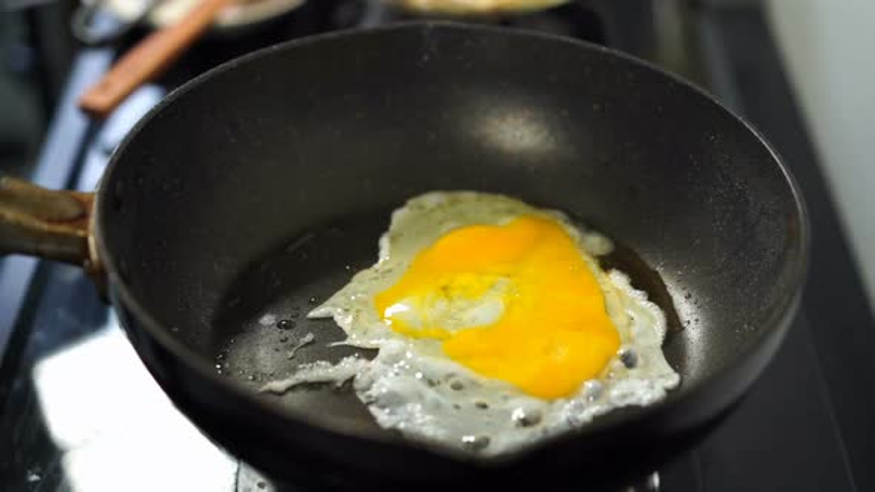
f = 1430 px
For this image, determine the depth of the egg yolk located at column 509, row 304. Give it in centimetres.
It's roughly 52 cm from the lens.

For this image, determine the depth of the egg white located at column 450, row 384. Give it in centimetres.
It's roughly 49 cm from the lens.

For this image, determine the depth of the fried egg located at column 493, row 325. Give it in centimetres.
It's roughly 51 cm from the lens.

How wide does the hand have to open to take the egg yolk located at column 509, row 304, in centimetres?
Around 8 cm across.

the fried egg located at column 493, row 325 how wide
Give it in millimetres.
Looks like 127 mm.

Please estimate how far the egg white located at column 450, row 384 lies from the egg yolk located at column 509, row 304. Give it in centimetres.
Best guess: 5 cm.

